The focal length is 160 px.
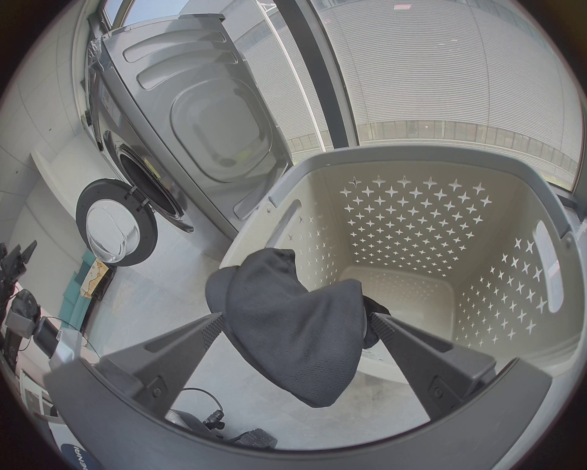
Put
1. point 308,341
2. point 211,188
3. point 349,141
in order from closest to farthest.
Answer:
1. point 308,341
2. point 211,188
3. point 349,141

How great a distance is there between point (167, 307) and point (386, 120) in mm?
1363

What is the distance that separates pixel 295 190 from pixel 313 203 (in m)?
0.052

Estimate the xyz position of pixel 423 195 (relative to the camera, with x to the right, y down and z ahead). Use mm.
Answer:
(204, -62, 204)

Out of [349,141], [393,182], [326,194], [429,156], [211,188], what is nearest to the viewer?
[429,156]

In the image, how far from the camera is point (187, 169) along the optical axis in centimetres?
27.2

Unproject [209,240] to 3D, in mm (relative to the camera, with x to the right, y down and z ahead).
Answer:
(-277, 18, 485)

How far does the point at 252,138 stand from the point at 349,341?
1.600 feet

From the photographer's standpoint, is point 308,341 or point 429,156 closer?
point 308,341

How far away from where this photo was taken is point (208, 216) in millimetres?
331

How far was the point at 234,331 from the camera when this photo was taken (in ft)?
0.323

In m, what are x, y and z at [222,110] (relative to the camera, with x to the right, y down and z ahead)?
(-0.174, -0.303, 0.307)

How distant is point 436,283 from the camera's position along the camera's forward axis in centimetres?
31.6

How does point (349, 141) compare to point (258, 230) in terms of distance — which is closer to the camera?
point (258, 230)

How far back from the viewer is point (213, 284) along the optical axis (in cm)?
13.0

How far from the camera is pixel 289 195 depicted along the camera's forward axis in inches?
9.34

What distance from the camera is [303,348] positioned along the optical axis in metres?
0.091

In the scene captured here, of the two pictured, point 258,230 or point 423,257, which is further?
point 423,257

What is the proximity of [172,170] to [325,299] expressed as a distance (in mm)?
337

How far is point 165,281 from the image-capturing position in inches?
33.35

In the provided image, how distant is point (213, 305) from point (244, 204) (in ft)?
1.086

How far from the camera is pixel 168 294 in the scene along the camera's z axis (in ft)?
2.445

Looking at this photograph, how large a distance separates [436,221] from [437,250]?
85 mm
